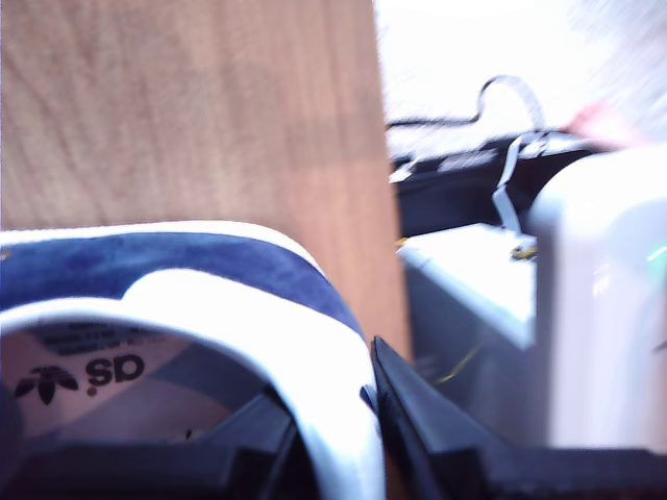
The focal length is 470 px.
- I want to know how far the table at (189, 104) is from point (265, 432).
- Approximately 11.4 centimetres.
- Report the point-to-point distance between point (633, 418) and point (569, 383).
- Approximately 4.9 centimetres.
- Estimate the distance from the camera to the table at (189, 104).
- Approximately 15.5 centimetres.
- Measure how far point (174, 22) and point (316, 475) are from each other.
- Approximately 13.6 centimetres.
- For this photo, is point (265, 432) or point (89, 27) closer to the camera?
- Point (265, 432).
- Please report the distance between the lens and point (90, 127).
- Approximately 15.1 centimetres.
